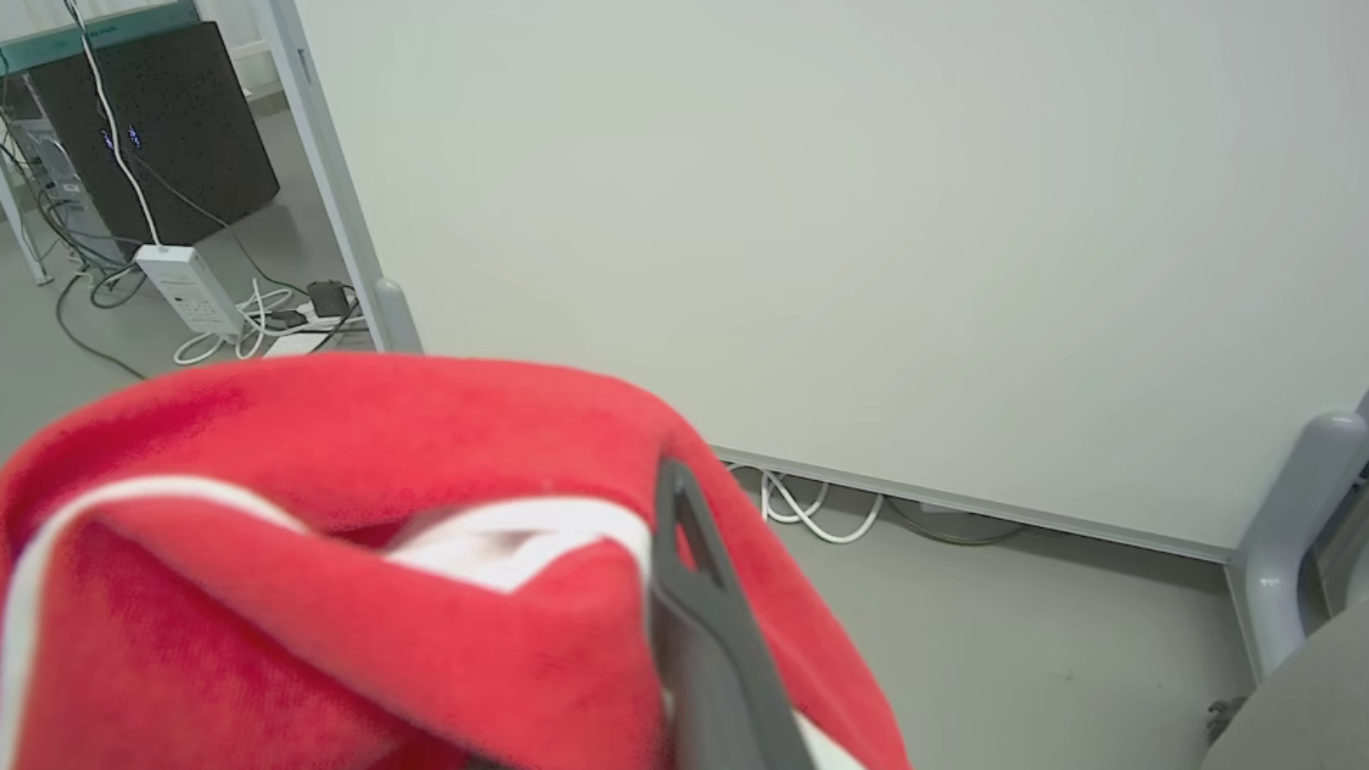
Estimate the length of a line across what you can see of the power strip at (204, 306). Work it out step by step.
True size ≈ 20.3 cm
Edges: (157, 245), (231, 340)
Apparent size = √((231 − 157)² + (340 − 245)²) = 120 px
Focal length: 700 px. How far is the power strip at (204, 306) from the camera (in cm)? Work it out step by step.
Depth = focal length × true size ÷ apparent size = 700 × 20.3 ÷ 120 = 118.4 cm
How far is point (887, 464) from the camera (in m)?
0.74
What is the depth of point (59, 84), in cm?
145.0
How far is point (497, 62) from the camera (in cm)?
64.4
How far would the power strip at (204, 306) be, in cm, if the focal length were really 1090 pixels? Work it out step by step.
Depth = focal length × true size ÷ apparent size = 1090 × 20.3 ÷ 120 = 184.4 cm
